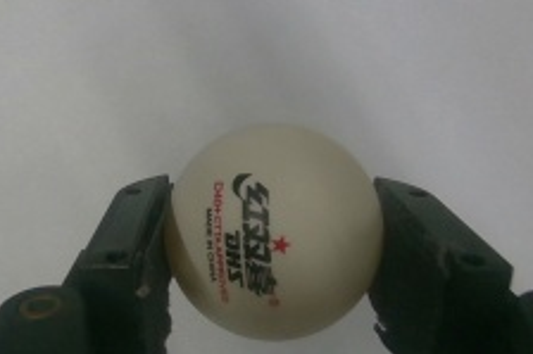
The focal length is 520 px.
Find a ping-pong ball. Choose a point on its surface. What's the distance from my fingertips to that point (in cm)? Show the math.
Where the fingertips would meet: pixel (258, 222), depth ≈ 11.2 cm
Ping-pong ball: pixel (272, 217), depth ≈ 8.0 cm
Forward = object depth - fingertip depth = 8.0 - 11.2 = -3.2 cm
Right of the fingertips ≈ 0.0 cm
Down from the fingertips ≈ -0.3 cm
Straight-line distance = sqrt(forward^2 + right^2 + down^2) = sqrt((-3.2)^2 + 0.0^2 + (-0.3)^2) = 3.2 cm
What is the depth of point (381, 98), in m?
0.235
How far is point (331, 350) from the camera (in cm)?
21.9
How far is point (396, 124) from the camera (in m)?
0.234
